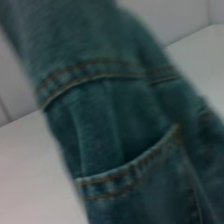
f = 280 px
- What's the distance from my viewpoint to point (26, 165)? No need to be exact. Don't use digits.
- forty-six centimetres
- Estimate the distance between the camera and point (19, 140). No need to be exact. Don't use digits.
- fifty-six centimetres
- From this vantage point, how far off is point (216, 33)? No need to be exact. Don't use digits.
- eighty-nine centimetres
- what is distance of point (158, 13) to the camera
No need to be exact. Don't use digits.
- eighty-five centimetres
